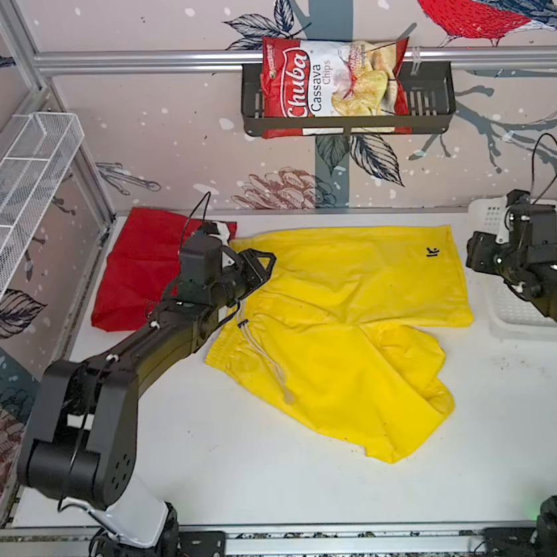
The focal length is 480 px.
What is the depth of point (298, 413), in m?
0.874
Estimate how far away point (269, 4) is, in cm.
91.4
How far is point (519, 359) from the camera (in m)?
0.969
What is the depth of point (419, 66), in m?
0.944
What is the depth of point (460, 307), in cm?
103.0
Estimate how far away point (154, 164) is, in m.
1.188
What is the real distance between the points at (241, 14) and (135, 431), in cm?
77.7
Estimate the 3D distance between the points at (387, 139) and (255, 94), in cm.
34.6
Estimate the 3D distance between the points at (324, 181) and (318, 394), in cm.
56.1
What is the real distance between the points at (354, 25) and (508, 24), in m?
0.300
